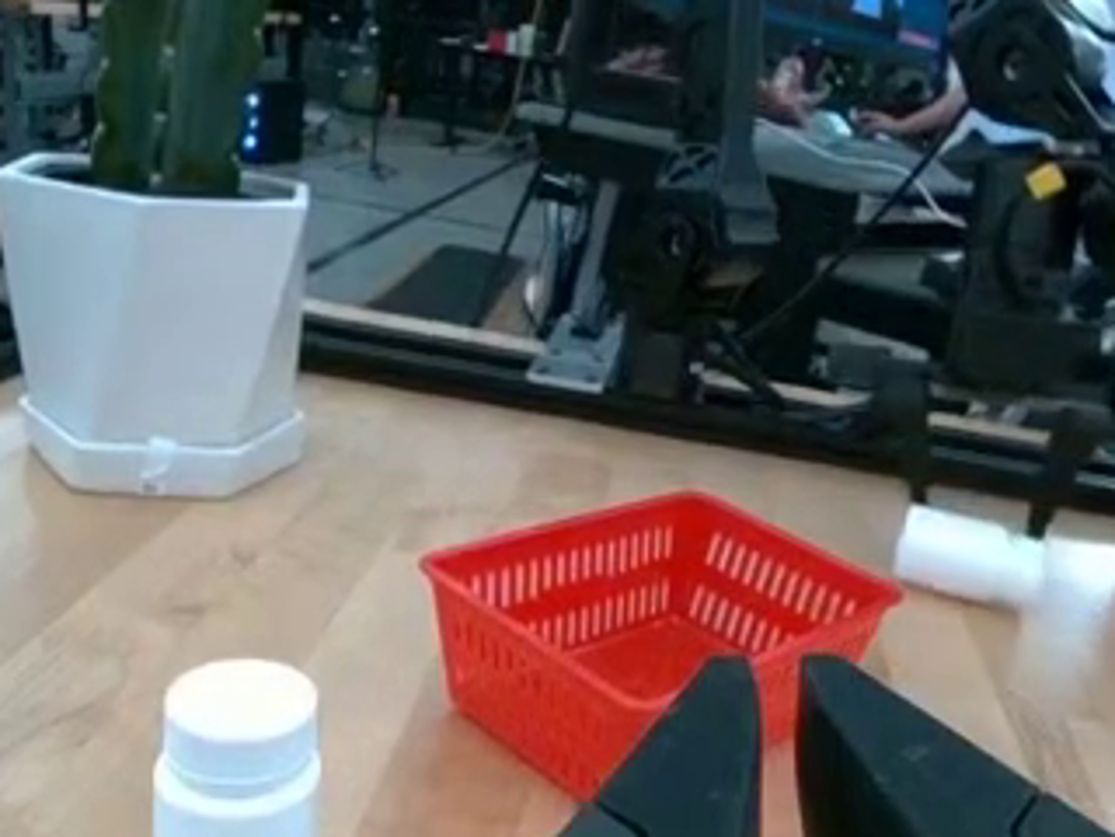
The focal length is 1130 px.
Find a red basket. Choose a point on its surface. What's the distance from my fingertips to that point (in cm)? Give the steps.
Where the fingertips would meet: at (770, 690), depth ~ 11.0 cm
Red basket: at (597, 601), depth ~ 46.8 cm
Ahead = object depth - fingertip depth = 46.8 - 11.0 = 35.8 cm
Right of the fingertips ~ -3.8 cm
Down from the fingertips ~ 2.6 cm
Total distance = sqrt(ahead**2 + right**2 + down**2) = sqrt(35.8**2 + (-3.8)**2 + 2.6**2) = 36.1 cm
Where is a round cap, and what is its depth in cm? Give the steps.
Position in the image: (242, 702)
Edge pixels: (165, 721), (315, 721)
Size in the image = 315 - 165 = 150 px
Actual size ~ 3.4 cm
Depth = focal length * actual size / size in the image = 1130 * 3.4 / 150 = 25.6 cm
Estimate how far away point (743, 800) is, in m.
0.076
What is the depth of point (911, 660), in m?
0.509
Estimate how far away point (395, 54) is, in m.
4.566
